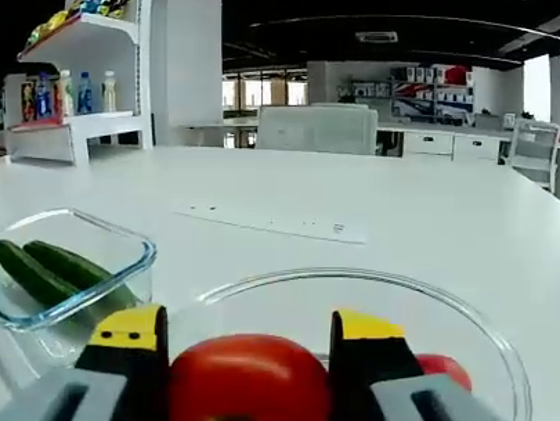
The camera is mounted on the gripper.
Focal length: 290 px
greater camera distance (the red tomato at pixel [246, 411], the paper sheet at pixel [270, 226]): the paper sheet
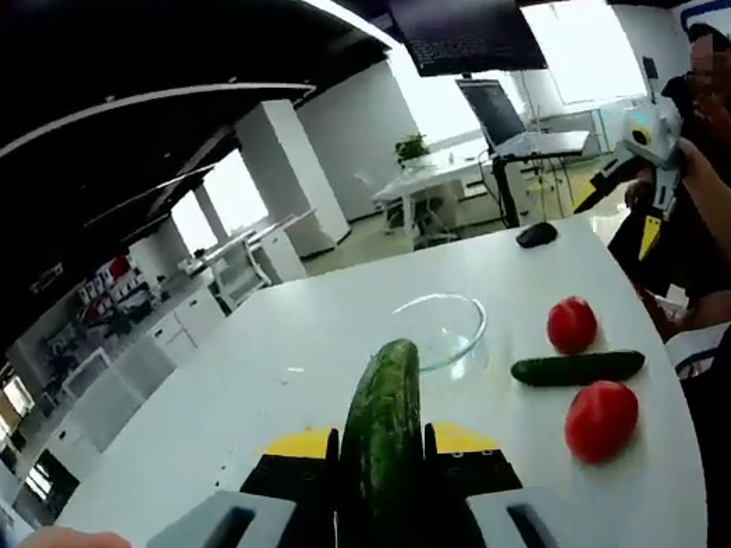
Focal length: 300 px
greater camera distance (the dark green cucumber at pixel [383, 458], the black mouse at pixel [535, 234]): the black mouse
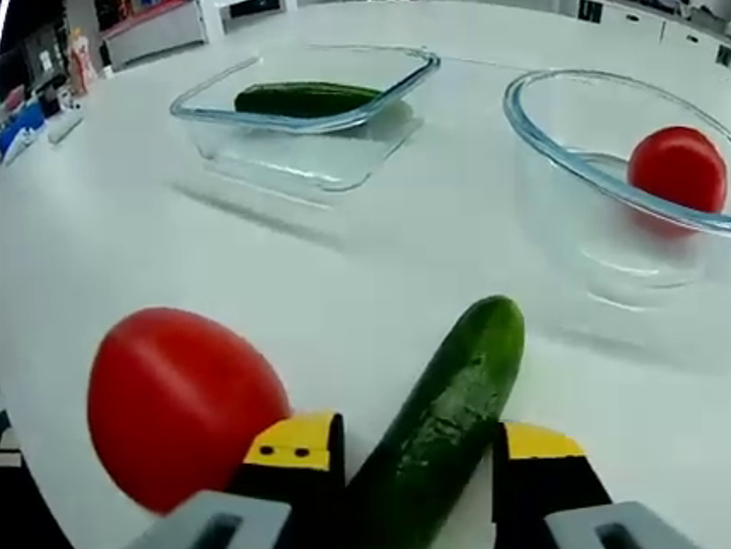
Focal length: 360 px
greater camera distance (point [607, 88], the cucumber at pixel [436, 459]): point [607, 88]
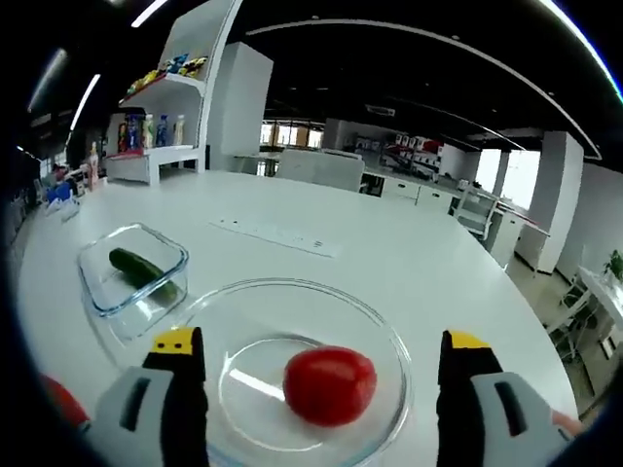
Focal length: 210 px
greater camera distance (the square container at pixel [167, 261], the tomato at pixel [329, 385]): the square container
